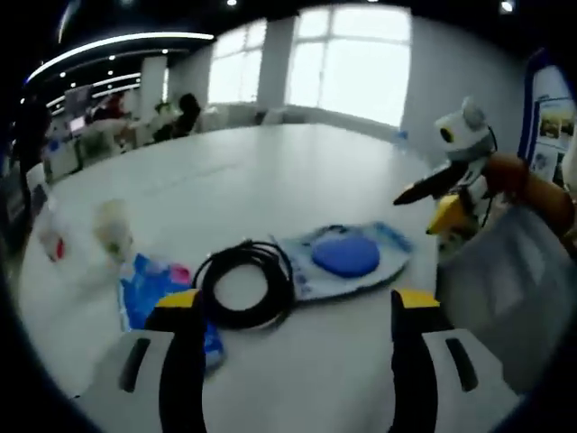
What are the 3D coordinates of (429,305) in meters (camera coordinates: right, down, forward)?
(0.067, 0.047, 0.070)

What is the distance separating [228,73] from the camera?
2991mm

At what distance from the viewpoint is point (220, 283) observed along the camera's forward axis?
0.198 metres

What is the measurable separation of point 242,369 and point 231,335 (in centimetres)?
3.7

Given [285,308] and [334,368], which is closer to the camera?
[334,368]

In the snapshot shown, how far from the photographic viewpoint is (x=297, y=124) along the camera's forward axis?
1589 millimetres

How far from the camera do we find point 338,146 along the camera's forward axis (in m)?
0.949

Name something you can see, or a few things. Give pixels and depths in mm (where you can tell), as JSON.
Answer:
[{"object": "round white table", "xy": [297, 171], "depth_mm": 533}, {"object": "small pale cup", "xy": [113, 230]}, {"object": "blue packet", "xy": [149, 293], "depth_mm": 136}, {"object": "coiled black cable", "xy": [243, 284]}, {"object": "sleeve", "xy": [532, 189]}]

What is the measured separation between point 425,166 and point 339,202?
1.012m

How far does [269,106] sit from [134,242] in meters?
3.090

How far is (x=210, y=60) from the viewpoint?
10.089 feet

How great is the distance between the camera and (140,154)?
0.594 meters

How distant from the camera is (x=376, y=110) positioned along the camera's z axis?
1.961 meters

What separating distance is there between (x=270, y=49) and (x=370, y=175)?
311.0 centimetres

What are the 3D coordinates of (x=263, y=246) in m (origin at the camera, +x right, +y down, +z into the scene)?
(-0.045, 0.049, 0.262)

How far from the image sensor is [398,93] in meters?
1.708

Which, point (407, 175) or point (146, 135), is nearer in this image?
point (407, 175)

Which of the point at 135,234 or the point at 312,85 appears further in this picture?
the point at 312,85
